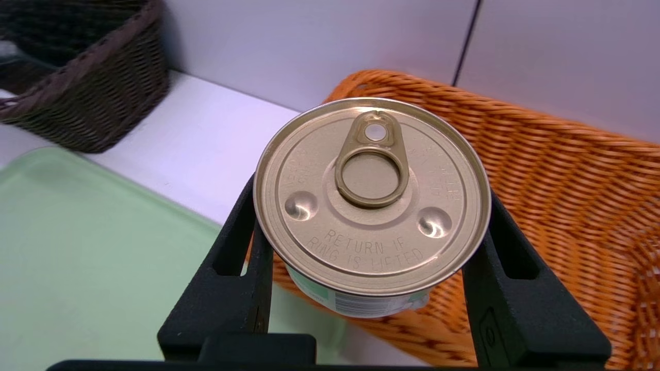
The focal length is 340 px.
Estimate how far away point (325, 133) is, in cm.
10.8
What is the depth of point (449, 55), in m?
0.25
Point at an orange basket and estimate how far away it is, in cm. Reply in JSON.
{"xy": [574, 174], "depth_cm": 25.0}
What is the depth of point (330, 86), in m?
0.34
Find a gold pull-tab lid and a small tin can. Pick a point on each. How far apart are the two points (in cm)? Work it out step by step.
Gold pull-tab lid: pixel (374, 137), depth: about 10.3 cm
Small tin can: pixel (372, 189), depth: about 9.5 cm
Offset across the image: about 1.6 cm
Depth offset = 10.3 - 9.5 = 0.8 cm
Straight-line distance = sqrt(offset across the image^2 + depth offset^2) = sqrt(1.6^2 + 0.8^2) = 1.8 cm
